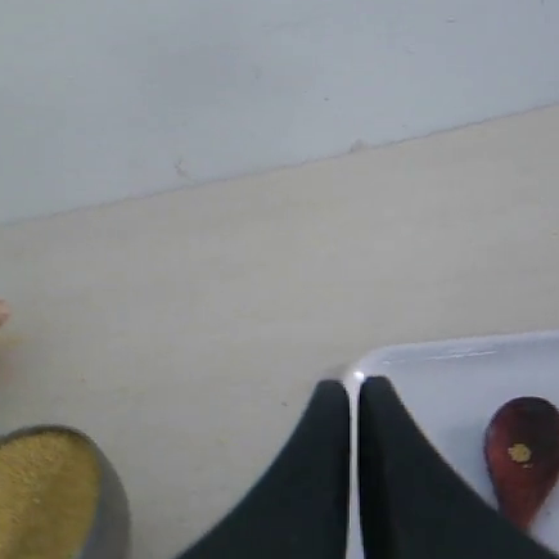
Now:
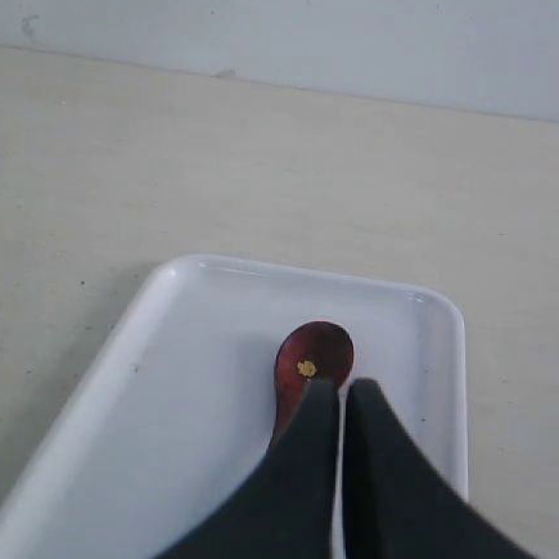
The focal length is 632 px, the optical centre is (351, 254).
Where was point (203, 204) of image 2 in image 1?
[370, 293]
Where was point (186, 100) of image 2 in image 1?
[328, 189]
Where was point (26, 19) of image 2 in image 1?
[177, 163]
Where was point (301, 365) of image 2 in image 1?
[512, 450]
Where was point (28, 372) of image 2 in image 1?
hidden
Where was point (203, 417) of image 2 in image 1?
hidden
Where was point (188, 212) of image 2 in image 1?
[358, 305]
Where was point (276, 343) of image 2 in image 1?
[482, 429]
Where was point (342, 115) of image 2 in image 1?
[478, 153]
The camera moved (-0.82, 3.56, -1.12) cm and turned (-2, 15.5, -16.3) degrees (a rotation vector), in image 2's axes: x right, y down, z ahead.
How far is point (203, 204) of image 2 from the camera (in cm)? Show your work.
Same point in image 1: (370, 293)
Lens distortion: small
With the camera's turn undone = (370, 293) rotated by (2, -15.5, 16.3) degrees = (189, 251)
Parallax in y = 251 − 204 = 47 px
Pixels from centre = 251 − 254 = -3 px
Depth = (focal length × move down − pixels from centre × move ahead) / parallax = (632 × 3.56 − (-3) × (-1.12)) / 47 = (2249.92 − 3.36) / 47 = 2246.56 / 47 = 47.8 cm
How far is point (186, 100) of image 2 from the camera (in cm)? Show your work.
Same point in image 1: (328, 189)
Lens distortion: small
With the camera's turn undone = (328, 189) rotated by (2, -15.5, 16.3) degrees = (177, 134)
Parallax in y = 134 − 100 = 34 px
Pixels from centre = 134 − 254 = -120 px
Depth = (focal length × move down − pixels from centre × move ahead) / parallax = (632 × 3.56 − (-120) × (-1.12)) / 34 = (2249.92 − 134.4) / 34 = 2115.52 / 34 = 62.2 cm
